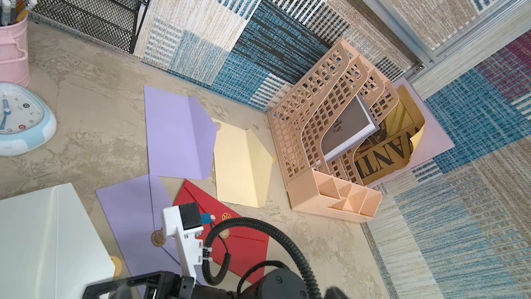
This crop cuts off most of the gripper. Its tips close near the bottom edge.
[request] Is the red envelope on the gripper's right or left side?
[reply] right
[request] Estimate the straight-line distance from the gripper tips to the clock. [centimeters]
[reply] roughly 39.2 centimeters
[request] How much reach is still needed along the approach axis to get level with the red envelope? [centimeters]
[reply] roughly 29.9 centimeters
